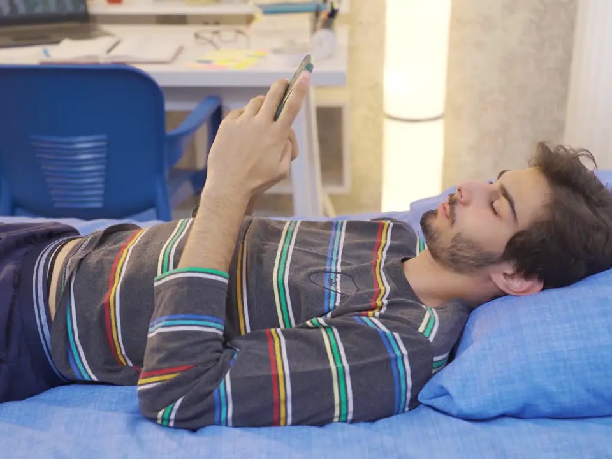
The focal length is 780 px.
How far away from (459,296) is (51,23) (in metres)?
1.72

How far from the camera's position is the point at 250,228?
1.28m

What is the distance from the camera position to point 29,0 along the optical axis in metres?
2.35

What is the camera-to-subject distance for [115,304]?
118 centimetres

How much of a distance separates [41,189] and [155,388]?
37.1 inches

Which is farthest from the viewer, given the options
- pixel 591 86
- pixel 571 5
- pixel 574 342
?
pixel 571 5

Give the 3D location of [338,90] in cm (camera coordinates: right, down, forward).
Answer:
(11, -47, 266)

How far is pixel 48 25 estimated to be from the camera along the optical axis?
2.40 meters

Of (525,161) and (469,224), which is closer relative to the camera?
(469,224)

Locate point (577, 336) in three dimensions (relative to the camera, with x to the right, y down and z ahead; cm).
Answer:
(37, 15, 106)

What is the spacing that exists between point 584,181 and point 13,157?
1243mm

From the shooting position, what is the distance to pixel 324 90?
2.66 metres

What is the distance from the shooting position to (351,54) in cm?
266

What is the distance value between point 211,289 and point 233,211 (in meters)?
0.13

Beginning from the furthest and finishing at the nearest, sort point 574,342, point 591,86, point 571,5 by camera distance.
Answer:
point 571,5 > point 591,86 > point 574,342

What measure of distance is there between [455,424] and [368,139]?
5.92 ft

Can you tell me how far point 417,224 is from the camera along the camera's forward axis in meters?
1.60

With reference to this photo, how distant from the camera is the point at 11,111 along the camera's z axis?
5.60 feet

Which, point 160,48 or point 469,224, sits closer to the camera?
point 469,224

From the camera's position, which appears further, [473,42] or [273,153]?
[473,42]

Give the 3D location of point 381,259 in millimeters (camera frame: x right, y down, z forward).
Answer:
(122, 49, 1261)

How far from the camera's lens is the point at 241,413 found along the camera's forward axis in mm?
1054

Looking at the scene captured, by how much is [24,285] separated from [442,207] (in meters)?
0.67
